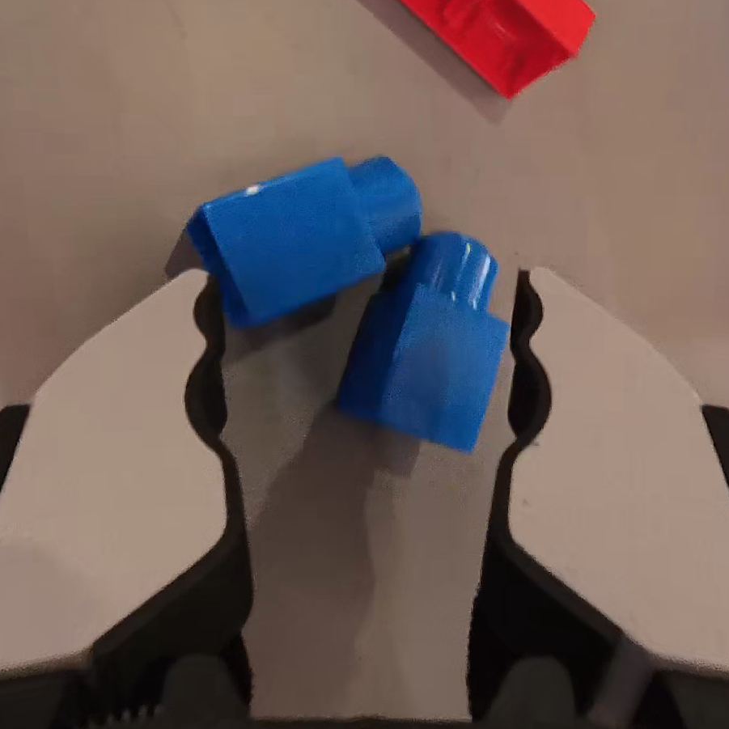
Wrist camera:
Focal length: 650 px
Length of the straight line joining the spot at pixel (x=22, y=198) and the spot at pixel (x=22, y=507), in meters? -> Approximately 0.114 meters
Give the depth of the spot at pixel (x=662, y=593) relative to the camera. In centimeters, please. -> Approximately 6.7 centimeters
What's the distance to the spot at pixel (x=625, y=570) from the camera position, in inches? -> Approximately 2.7 inches
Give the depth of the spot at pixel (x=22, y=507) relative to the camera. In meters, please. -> Approximately 0.077 meters
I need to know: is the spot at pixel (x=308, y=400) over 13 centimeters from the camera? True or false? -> True
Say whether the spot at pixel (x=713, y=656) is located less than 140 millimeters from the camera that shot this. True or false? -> True
